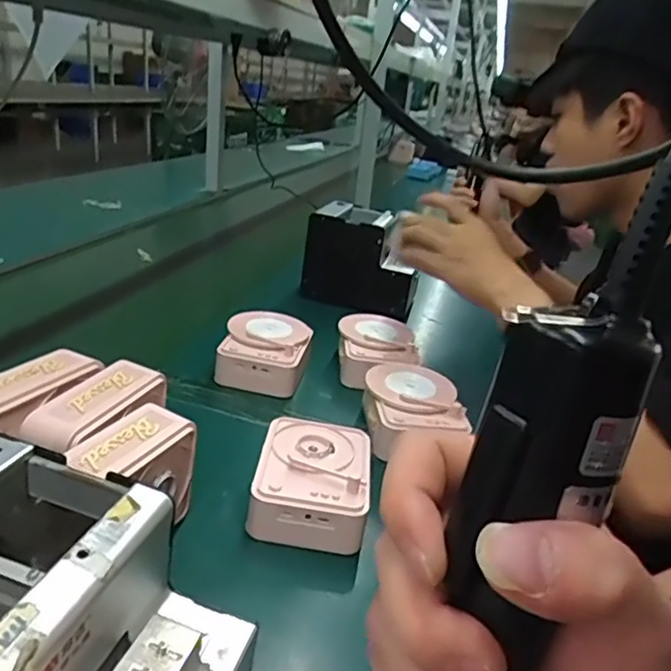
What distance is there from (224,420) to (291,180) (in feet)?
6.108

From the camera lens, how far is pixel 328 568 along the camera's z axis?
0.483 m

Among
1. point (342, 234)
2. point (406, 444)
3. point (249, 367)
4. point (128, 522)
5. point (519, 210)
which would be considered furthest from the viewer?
point (519, 210)

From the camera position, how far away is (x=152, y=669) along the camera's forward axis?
0.884 feet

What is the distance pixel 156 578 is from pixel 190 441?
14.1 cm

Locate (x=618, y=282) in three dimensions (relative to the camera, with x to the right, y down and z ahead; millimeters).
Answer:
(74, -14, 158)

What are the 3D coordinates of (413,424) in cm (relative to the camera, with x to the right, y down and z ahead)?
(8.0, 9.1, 62.1)

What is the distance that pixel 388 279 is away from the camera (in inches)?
38.72

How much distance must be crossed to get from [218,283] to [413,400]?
3.882 feet

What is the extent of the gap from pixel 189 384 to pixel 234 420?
0.079m

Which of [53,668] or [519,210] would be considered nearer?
[53,668]

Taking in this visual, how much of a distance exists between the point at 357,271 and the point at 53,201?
2.696 ft

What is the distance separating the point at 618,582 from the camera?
14.2 cm

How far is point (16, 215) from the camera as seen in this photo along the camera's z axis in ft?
4.467

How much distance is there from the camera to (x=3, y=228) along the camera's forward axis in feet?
4.440

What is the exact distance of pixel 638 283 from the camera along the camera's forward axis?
160mm

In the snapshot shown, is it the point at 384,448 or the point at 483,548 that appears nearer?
the point at 483,548

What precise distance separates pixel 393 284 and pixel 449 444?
0.805 metres

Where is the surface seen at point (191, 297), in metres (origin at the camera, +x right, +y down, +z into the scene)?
(-0.404, -0.107, 1.695)

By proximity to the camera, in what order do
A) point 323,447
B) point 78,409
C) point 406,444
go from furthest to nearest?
point 323,447, point 78,409, point 406,444

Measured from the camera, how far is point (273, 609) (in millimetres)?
446

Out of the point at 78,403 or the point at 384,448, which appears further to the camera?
the point at 384,448

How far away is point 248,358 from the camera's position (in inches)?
27.56
